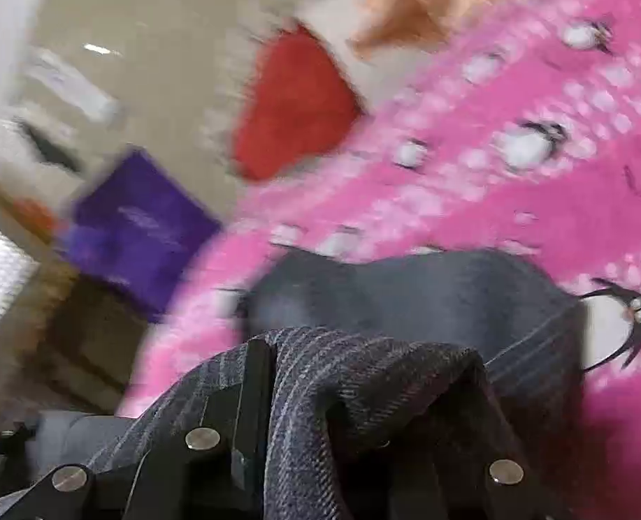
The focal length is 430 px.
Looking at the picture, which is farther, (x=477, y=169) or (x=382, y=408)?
(x=477, y=169)

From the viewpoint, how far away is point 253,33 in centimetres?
97.1

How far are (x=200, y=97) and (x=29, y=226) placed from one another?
6.165 ft

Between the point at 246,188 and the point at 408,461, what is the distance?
3.918 ft

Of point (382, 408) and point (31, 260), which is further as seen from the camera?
point (31, 260)

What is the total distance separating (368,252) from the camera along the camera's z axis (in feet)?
1.11

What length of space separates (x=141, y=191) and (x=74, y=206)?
0.480ft

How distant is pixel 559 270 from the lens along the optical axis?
0.683 feet

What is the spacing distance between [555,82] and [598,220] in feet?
0.39

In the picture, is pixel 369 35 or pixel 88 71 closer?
pixel 369 35

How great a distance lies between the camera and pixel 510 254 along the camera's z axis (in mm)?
226

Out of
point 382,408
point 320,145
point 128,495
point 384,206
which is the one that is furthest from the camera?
point 320,145

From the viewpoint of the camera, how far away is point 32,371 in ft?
6.87

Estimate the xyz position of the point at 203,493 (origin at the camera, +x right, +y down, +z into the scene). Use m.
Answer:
(-0.020, 0.043, 0.068)

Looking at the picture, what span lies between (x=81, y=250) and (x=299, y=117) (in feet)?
1.77

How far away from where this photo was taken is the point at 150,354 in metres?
0.66

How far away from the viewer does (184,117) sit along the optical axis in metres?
1.47

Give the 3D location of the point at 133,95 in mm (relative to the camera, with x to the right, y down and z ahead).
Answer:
(-717, -639, 1482)

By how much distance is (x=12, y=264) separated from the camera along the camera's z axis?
2264 millimetres

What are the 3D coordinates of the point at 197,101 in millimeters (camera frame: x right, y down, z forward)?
(-414, -543, 1367)

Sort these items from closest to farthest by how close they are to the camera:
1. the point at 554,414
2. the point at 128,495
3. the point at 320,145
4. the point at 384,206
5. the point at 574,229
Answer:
the point at 128,495, the point at 554,414, the point at 574,229, the point at 384,206, the point at 320,145

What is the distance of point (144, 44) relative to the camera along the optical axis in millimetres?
1272

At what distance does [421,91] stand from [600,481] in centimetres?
40.6
